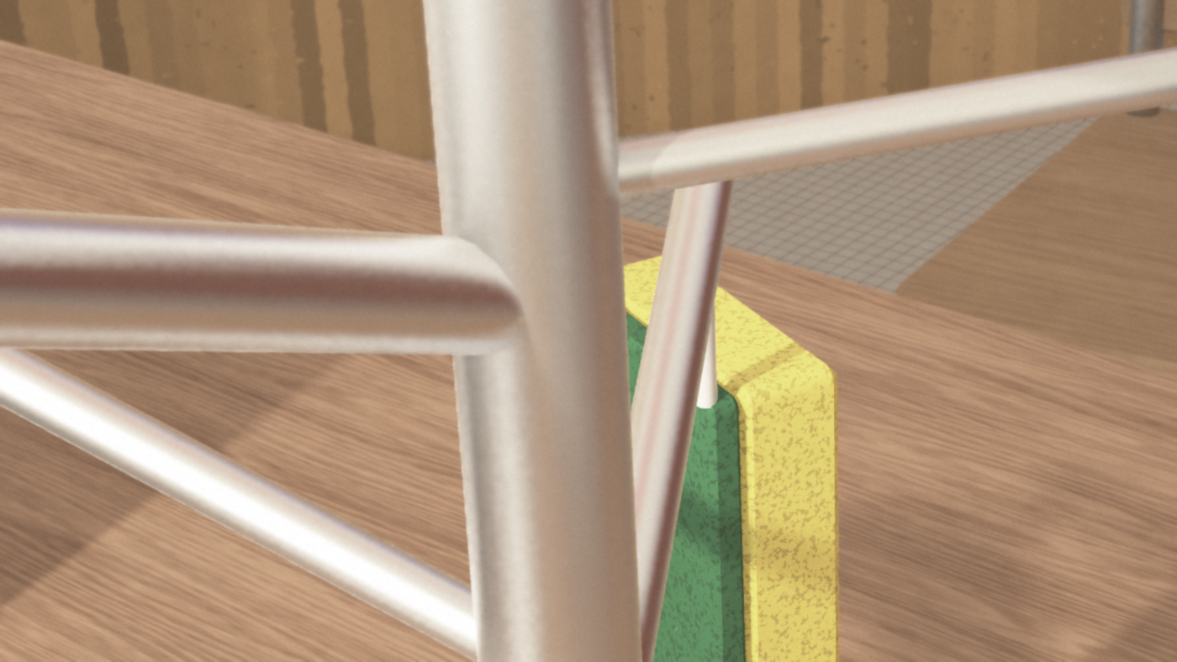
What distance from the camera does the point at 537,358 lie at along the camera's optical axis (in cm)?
25.6

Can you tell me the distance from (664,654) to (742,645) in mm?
24

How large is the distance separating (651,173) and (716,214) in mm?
129

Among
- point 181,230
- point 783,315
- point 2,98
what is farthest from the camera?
point 2,98

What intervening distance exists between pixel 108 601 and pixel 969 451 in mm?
270

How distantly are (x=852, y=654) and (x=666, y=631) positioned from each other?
241mm

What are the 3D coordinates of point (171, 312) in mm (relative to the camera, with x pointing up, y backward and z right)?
(2, -221, -38)

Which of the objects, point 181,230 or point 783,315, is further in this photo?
point 783,315

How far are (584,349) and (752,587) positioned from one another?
6.84 inches

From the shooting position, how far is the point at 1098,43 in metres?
3.237

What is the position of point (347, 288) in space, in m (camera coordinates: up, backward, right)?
(0.004, -0.236, -0.023)

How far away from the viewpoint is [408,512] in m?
0.754

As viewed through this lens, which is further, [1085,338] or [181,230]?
[1085,338]

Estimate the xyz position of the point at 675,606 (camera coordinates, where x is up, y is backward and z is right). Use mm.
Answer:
(-49, -436, 16)

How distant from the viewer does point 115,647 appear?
2.280ft

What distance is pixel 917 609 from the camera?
2.272 ft

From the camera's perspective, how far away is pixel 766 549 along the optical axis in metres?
0.421

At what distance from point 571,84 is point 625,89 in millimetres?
2903

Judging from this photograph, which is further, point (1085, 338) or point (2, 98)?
point (1085, 338)

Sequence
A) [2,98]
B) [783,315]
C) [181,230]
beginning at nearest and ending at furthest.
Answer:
[181,230]
[783,315]
[2,98]

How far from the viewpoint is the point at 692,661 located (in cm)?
43.6

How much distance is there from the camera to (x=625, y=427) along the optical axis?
26.7 centimetres

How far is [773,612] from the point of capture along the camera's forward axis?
427 mm
